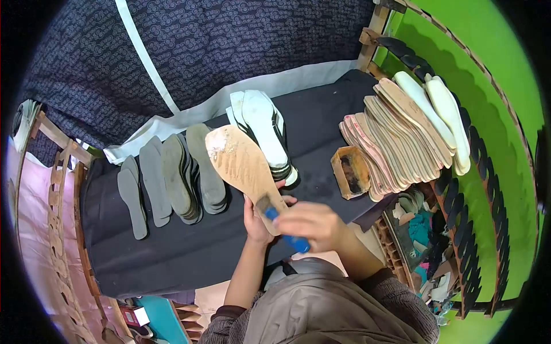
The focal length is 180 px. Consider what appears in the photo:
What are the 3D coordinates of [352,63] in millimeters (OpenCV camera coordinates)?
(402, -591, 790)

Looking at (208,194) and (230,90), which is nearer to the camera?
(208,194)

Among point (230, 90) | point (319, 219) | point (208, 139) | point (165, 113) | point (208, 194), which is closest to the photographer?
point (319, 219)

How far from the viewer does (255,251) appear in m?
0.328

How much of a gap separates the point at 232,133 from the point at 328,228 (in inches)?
9.14

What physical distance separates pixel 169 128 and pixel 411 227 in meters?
1.204

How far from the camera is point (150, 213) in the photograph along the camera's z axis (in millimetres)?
412

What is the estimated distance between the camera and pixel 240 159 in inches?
12.49

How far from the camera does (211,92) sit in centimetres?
60.1

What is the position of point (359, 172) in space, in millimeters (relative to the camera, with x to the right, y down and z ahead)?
(215, 6, 443)

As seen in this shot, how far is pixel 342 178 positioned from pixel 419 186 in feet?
2.239

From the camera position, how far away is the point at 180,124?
0.638 meters

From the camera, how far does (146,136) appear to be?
59.8cm

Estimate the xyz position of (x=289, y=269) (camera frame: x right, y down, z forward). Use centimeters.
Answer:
(2.5, 26.5, 41.8)

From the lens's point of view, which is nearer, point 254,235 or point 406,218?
point 254,235

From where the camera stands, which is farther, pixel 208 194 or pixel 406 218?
pixel 406 218

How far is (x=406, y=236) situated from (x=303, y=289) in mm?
692

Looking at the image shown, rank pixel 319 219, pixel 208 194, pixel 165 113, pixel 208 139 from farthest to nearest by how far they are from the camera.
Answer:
pixel 165 113 → pixel 208 194 → pixel 208 139 → pixel 319 219

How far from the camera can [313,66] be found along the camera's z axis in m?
0.746

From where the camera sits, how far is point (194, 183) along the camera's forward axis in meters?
0.435

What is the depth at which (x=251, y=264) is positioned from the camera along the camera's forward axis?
1.072 ft

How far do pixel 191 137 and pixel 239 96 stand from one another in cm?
18.3

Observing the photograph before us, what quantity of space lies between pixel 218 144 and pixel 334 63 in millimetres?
799
